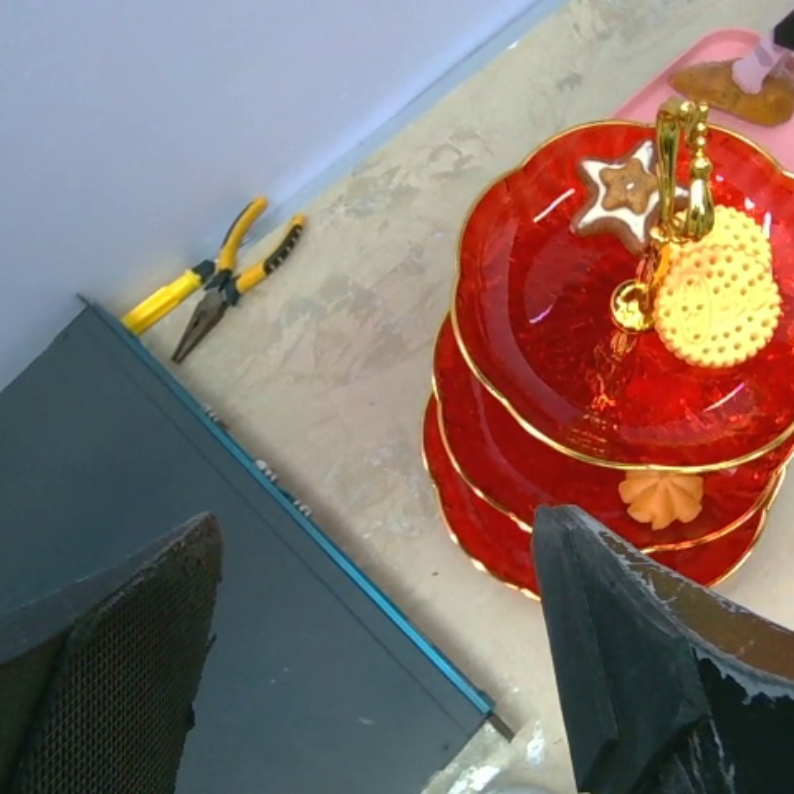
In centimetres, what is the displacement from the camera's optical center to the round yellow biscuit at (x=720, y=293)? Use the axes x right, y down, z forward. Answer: (11.5, -4.3, 27.7)
